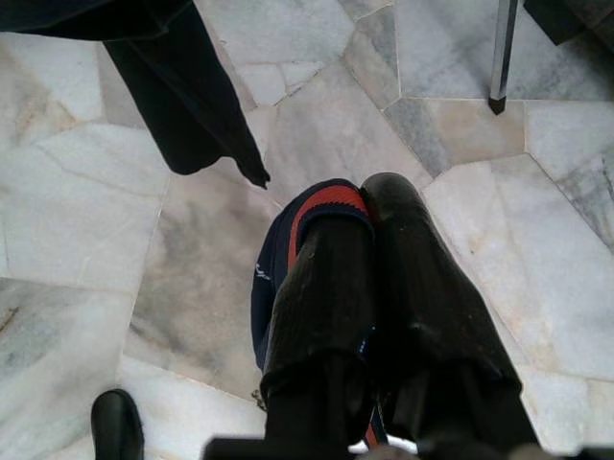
deeper object, the surface at <254, 369> vs the surface at <316, 42> ... the surface at <316, 42>
depth diff the surface at <240, 21> - the surface at <302, 431> ... 28 in
dist the surface at <87, 88> to the surface at <112, 126> ... 4 in
the surface at <87, 88> distance to camera ... 30 in
distance from camera to the surface at <373, 80> ... 30 in
